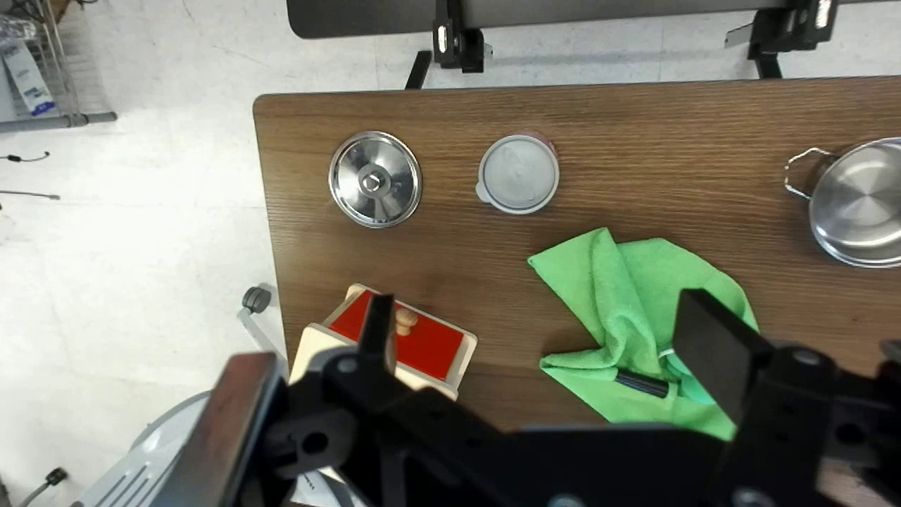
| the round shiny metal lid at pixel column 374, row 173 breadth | 4.0 inches |
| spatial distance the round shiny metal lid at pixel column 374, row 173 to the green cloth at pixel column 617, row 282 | 10.3 inches |
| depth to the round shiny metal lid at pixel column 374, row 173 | 20.8 inches |
